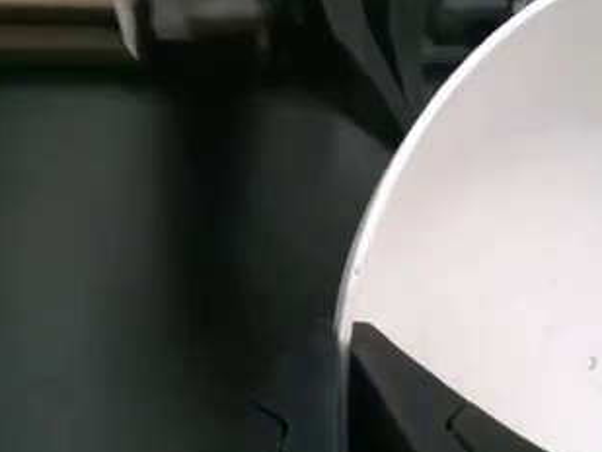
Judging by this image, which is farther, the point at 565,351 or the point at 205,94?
the point at 205,94

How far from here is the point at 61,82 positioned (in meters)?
0.450

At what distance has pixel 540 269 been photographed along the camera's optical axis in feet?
0.473

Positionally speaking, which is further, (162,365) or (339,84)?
(162,365)

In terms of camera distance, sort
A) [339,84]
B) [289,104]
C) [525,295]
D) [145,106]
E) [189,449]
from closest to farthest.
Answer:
[525,295], [339,84], [189,449], [145,106], [289,104]

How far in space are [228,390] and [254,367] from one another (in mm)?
20

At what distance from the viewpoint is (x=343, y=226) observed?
1.384ft

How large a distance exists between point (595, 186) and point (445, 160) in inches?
1.69

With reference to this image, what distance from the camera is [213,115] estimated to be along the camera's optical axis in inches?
18.29

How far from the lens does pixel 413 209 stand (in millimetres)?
126

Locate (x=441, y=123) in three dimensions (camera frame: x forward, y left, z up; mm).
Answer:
(119, -26, 19)

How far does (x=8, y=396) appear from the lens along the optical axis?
0.296 m

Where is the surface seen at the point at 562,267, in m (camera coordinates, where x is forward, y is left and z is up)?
(0.146, -0.060, -0.010)

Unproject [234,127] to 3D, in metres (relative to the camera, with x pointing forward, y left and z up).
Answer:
(0.462, 0.049, 0.072)

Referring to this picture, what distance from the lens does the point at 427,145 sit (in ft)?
0.391

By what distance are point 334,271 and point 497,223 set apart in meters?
0.258

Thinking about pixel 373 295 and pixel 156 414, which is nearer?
pixel 373 295

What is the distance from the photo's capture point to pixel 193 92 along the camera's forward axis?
18.77 inches

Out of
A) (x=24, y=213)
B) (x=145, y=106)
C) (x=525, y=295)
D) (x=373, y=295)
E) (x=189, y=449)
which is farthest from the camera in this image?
(x=145, y=106)

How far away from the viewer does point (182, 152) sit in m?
0.431

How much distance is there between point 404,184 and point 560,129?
4.4 centimetres

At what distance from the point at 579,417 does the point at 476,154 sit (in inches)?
2.67

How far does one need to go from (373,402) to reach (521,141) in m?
0.079
